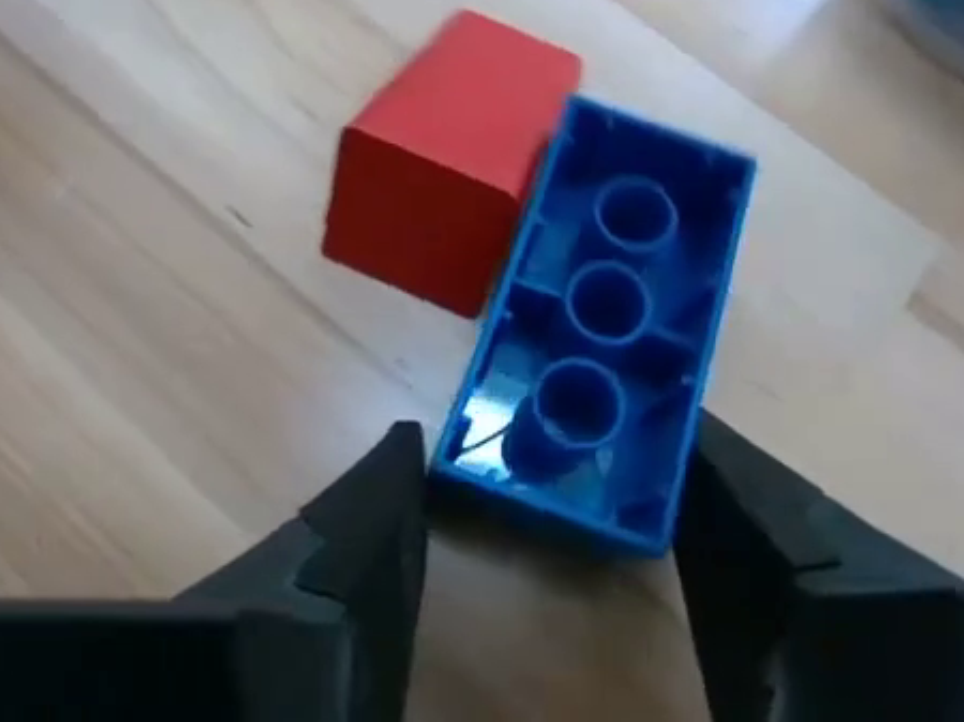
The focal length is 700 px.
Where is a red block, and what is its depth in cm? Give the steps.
Position in the image: (444, 142)
Opposite edges: (358, 117), (526, 188)
Apparent size = √((526 - 358)² + (188 - 117)²) = 182 px
Actual size ≈ 2.6 cm
Depth = focal length · actual size / apparent size = 700 · 2.6 / 182 = 10.0 cm
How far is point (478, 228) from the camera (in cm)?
10.3
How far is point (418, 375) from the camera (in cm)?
10.8
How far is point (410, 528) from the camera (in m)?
0.08
